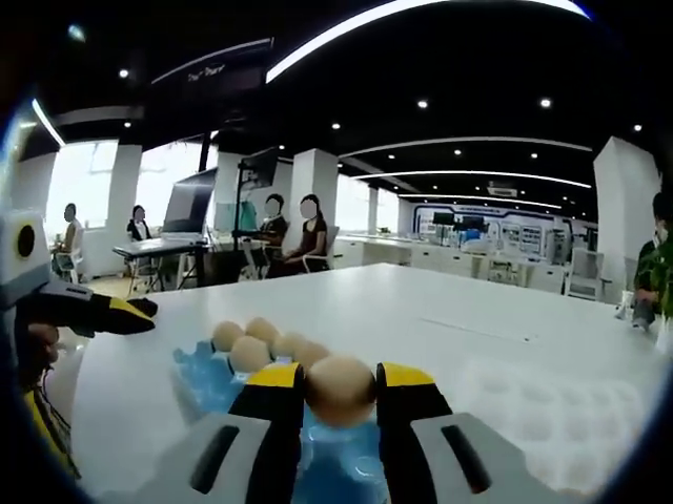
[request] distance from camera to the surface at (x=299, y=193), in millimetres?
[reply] around 4693 millimetres
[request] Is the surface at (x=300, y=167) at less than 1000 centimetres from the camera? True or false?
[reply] true
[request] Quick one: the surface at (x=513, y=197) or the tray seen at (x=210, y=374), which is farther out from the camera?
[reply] the surface at (x=513, y=197)
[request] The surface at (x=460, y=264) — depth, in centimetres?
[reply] around 238.4 centimetres
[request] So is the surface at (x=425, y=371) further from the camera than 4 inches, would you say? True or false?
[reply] true
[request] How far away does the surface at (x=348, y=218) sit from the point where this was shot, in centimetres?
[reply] around 599.7 centimetres
